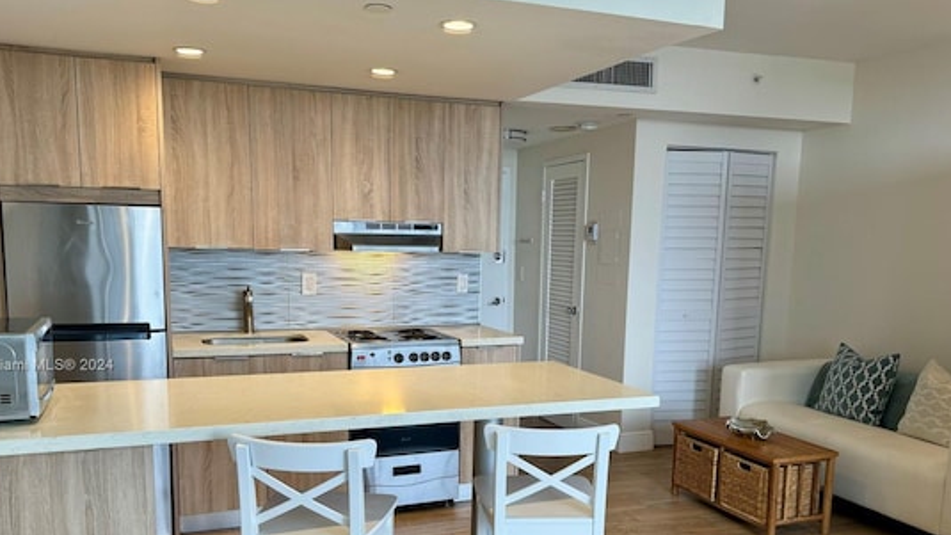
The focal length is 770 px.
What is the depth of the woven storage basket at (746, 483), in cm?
404.7
